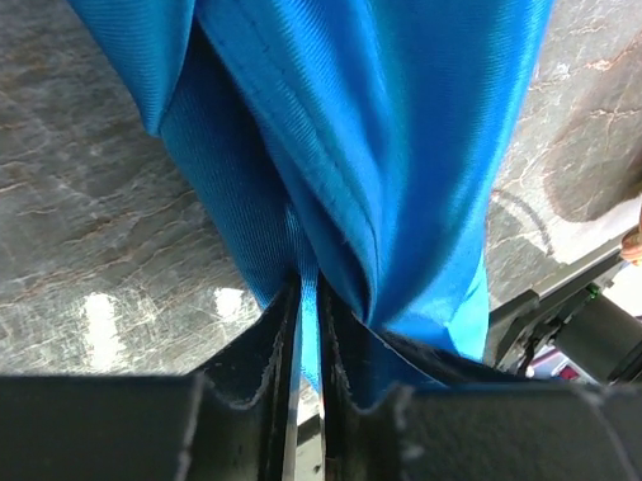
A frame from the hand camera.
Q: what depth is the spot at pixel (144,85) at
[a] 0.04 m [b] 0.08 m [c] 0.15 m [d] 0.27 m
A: [b] 0.08 m
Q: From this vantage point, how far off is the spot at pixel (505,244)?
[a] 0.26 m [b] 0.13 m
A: [a] 0.26 m
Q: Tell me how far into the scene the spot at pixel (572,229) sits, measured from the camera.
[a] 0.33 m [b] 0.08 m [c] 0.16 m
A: [a] 0.33 m
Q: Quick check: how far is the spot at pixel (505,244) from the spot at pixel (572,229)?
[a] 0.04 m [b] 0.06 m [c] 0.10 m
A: [c] 0.10 m
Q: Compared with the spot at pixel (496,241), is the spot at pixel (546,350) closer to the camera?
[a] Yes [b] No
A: [b] No
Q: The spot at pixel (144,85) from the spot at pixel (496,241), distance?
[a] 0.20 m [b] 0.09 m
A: [a] 0.20 m
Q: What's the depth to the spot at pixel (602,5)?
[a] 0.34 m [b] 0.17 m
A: [b] 0.17 m
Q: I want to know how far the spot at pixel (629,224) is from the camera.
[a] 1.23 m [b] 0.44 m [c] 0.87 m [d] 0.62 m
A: [b] 0.44 m
